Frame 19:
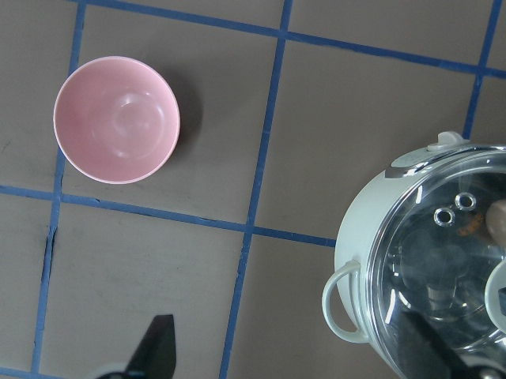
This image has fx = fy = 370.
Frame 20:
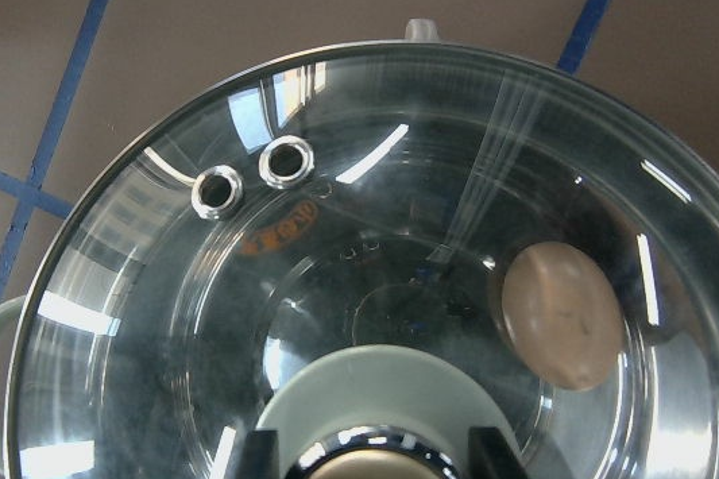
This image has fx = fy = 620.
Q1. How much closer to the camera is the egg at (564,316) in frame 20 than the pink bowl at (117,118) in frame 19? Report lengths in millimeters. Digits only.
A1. 202

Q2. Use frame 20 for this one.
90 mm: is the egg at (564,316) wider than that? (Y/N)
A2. N

